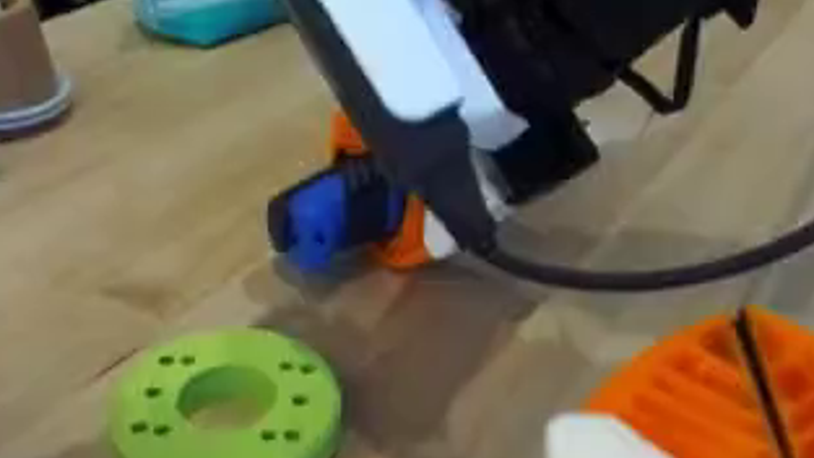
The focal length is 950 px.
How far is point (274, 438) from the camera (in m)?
0.362
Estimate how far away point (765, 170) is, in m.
0.596
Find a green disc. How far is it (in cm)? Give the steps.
Pixel: (227, 396)
Edges: (110, 420), (339, 420)
Apparent span = 339 - 110 = 229 px
Physical span: about 8.6 cm
Distance = focal length * physical span / apparent span = 950 * 8.6 / 229 = 35.7 cm
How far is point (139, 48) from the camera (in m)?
0.663
